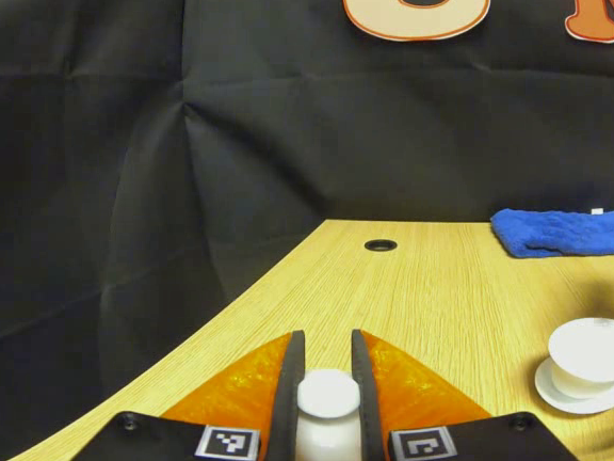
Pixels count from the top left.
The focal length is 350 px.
[INFO] depth of the blue cloth at pixel (564, 233): 0.445 m
[INFO] depth of the white teacup lid at pixel (328, 407): 0.095 m
[INFO] depth of the wooden table at pixel (429, 297): 0.395 m
[INFO] depth of point (35, 136): 0.334 m
[INFO] depth of point (409, 46): 0.506 m
